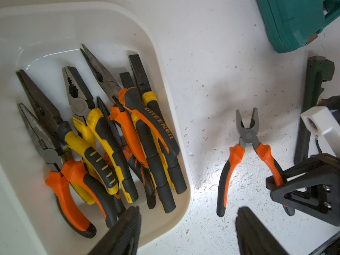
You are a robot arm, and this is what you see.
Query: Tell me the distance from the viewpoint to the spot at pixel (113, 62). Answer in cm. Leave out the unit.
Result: 21.8
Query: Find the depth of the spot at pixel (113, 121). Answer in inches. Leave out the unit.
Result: 8.3
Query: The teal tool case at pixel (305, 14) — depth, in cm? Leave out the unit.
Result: 21.8
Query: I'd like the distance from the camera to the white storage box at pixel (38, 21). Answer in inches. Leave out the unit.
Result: 6.2
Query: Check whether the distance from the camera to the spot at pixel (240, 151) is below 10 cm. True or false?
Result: False.
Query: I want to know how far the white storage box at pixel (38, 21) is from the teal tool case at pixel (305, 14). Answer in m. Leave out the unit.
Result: 0.344
